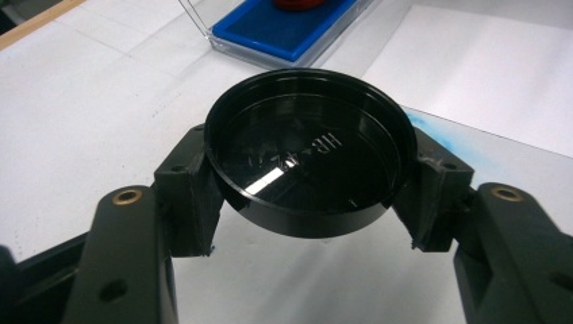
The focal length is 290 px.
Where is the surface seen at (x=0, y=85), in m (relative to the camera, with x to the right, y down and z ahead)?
(-0.258, -0.069, 0.263)

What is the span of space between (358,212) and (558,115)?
0.15 m

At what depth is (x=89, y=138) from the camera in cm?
20.5

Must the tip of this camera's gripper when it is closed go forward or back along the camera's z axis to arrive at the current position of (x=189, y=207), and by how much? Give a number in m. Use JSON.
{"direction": "back", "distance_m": 0.029}

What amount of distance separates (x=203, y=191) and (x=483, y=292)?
74 millimetres

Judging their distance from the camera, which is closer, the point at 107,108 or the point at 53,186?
the point at 53,186

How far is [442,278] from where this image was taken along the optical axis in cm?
12.2

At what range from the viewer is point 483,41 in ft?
0.65

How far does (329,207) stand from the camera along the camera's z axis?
0.09 meters

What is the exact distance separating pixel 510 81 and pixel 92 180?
10.37 inches

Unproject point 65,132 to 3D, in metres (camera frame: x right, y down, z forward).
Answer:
(-0.162, -0.021, 0.213)

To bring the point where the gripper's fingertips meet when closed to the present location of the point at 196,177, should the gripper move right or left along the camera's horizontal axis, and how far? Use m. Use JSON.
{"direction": "left", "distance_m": 0.029}

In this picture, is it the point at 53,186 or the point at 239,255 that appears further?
the point at 53,186

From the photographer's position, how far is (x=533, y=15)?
20.4 cm

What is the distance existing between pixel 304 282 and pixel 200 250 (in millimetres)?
64

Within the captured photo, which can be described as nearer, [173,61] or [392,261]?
[392,261]

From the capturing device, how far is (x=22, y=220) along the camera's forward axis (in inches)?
6.81

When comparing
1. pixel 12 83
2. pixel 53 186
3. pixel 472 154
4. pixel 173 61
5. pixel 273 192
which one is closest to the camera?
pixel 273 192

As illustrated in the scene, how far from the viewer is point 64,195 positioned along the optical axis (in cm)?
17.9

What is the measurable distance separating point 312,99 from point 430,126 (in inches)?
3.29

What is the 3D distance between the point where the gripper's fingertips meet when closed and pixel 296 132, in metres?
0.009

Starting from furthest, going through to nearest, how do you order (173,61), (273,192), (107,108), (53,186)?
(173,61) → (107,108) → (53,186) → (273,192)

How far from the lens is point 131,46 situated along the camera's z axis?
0.878 ft

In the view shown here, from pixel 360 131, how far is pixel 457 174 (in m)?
0.04

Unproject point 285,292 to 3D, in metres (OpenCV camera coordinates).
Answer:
(0.000, 0.057, 0.129)

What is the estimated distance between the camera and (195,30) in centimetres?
26.6

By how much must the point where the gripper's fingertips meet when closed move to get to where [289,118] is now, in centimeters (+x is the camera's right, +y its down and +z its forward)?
(-0.3, -1.3, 1.1)
